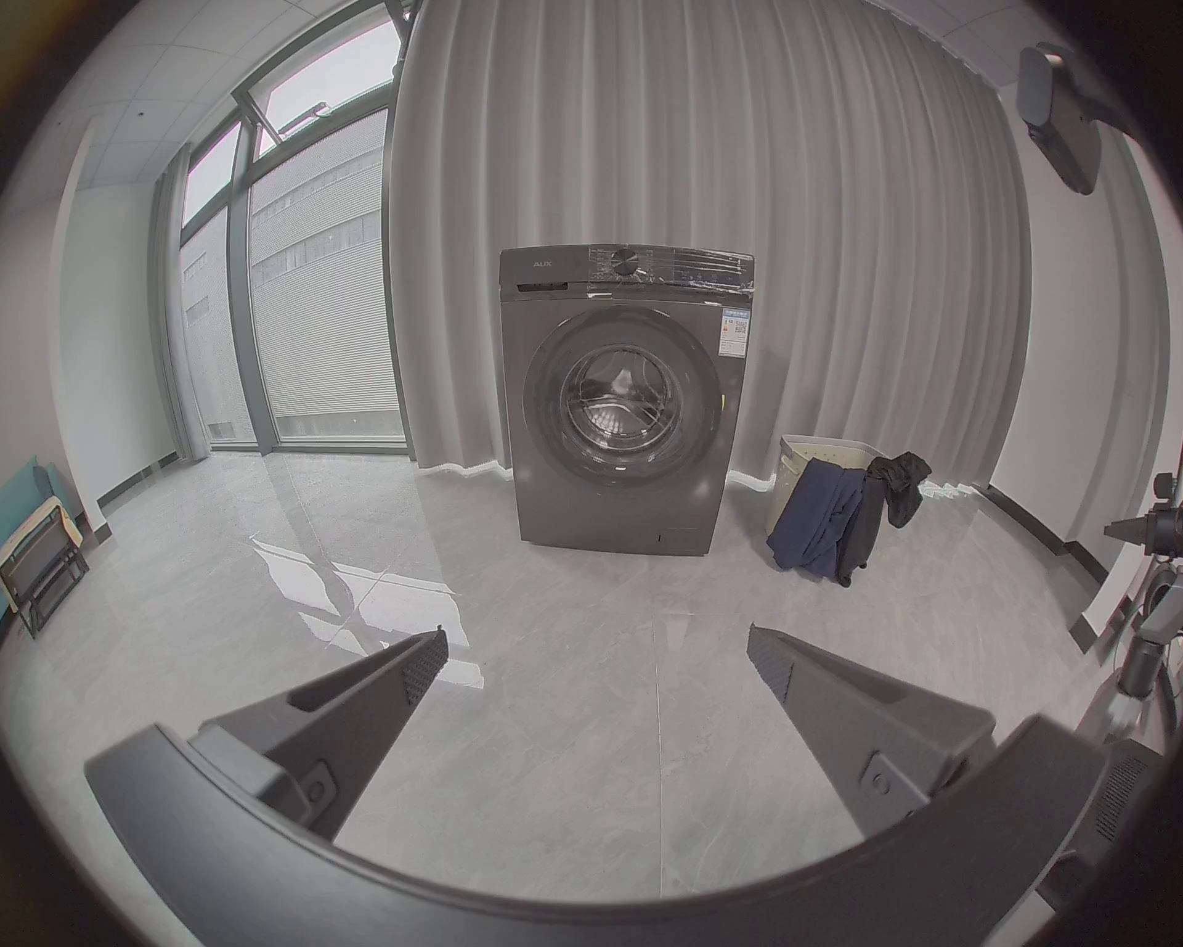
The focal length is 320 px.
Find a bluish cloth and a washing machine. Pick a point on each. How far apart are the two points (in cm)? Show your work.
Bluish cloth: at (827, 494), depth ≈ 75.1 cm
Washing machine: at (621, 343), depth ≈ 71.9 cm
Difference across the image ≈ 67.4 cm
Depth difference = 75.1 - 71.9 = 3.2 cm
Straight-line distance = √(difference across the image² + depth difference²) = √(67.4² + 3.2²) = 67.5 cm
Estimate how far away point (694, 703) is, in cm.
55.0
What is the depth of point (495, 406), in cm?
135.7
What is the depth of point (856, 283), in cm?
99.3
